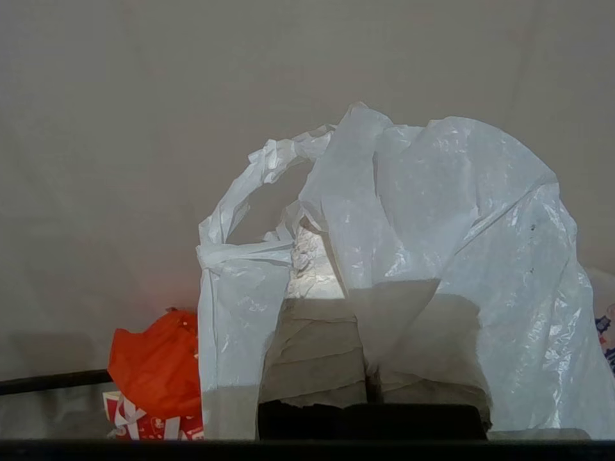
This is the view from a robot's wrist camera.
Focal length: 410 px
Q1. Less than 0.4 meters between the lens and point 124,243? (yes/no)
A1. no

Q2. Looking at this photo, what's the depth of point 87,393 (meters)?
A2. 1.014 meters or so.

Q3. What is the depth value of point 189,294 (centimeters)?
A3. Depth: 84.6 centimeters.

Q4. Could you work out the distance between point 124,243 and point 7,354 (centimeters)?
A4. My estimate is 48.4 centimeters.

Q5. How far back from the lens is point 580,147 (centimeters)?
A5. Its depth is about 67.5 centimeters.

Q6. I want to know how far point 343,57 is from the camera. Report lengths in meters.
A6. Roughly 0.547 meters.

